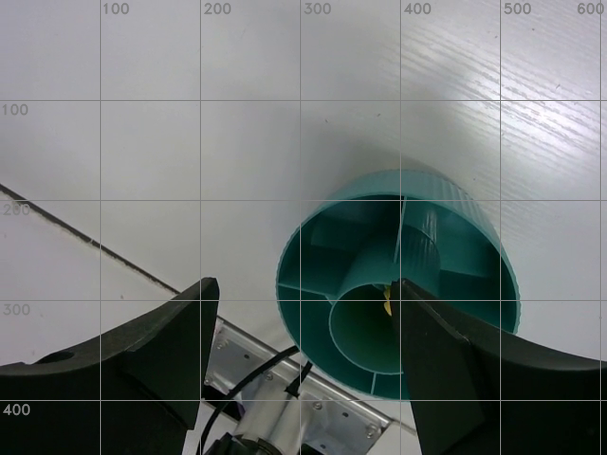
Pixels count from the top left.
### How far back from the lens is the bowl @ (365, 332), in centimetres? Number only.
24.3

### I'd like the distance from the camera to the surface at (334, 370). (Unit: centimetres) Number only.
26.7

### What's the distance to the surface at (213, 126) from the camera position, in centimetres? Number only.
32.6

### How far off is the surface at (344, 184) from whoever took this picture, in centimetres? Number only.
30.8

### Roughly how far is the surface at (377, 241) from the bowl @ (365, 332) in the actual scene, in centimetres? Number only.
6.3

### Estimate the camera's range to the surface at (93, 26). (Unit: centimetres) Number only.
32.8

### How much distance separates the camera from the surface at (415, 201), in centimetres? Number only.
27.5

